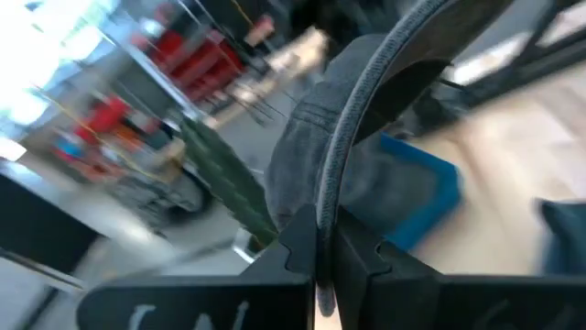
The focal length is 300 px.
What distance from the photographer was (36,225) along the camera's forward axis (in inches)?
155.06

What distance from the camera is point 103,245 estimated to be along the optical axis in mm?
4554

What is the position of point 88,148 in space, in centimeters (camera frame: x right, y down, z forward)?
(-199.9, -18.4, 283.5)

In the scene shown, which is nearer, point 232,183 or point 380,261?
point 380,261

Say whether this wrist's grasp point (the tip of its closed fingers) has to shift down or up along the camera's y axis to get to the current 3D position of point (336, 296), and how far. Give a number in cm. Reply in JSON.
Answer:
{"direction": "down", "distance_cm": 2.0}

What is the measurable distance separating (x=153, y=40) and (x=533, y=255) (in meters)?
5.05

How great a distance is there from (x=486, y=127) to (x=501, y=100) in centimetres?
7.6

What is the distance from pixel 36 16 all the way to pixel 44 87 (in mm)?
882

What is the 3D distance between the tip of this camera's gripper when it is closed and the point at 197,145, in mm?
333

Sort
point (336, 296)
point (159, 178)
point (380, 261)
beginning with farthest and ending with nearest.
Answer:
point (159, 178)
point (336, 296)
point (380, 261)

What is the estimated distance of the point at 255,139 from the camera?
136.95 inches

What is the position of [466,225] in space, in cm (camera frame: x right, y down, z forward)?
(26.2, 8.7, 45.0)

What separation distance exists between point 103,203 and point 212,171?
5492 mm

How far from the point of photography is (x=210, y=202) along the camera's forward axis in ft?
11.26

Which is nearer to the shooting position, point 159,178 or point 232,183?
point 232,183

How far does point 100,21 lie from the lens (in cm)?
402.7

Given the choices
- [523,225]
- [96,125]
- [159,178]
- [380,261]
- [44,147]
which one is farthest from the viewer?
[44,147]

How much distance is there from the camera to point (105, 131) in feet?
8.81

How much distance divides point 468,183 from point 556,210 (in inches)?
6.49

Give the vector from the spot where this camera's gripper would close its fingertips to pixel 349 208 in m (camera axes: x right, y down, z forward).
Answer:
(0.084, 0.052, 0.410)

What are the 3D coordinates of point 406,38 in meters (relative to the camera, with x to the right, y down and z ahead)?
(0.031, -0.037, 0.083)

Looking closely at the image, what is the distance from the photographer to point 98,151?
2863mm

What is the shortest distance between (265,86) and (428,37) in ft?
6.95

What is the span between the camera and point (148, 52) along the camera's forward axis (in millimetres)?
4396

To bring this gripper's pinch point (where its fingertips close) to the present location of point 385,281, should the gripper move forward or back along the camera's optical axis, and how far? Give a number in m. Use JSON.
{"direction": "back", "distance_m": 0.054}

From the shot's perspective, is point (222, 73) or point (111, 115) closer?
point (111, 115)

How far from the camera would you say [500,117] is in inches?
21.62
